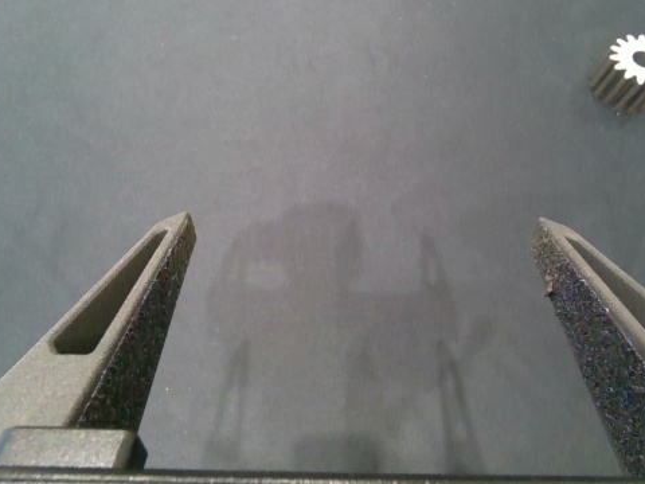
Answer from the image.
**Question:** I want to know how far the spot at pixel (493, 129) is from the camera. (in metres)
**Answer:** 0.280 metres

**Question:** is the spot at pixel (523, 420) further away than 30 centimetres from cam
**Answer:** nope

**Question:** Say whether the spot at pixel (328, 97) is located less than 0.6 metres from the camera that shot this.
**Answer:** yep

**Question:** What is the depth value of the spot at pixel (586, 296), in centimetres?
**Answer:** 9.6 centimetres

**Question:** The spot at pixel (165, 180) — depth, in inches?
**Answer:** 10.6 inches

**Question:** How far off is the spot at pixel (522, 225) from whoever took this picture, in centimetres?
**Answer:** 25.5 centimetres

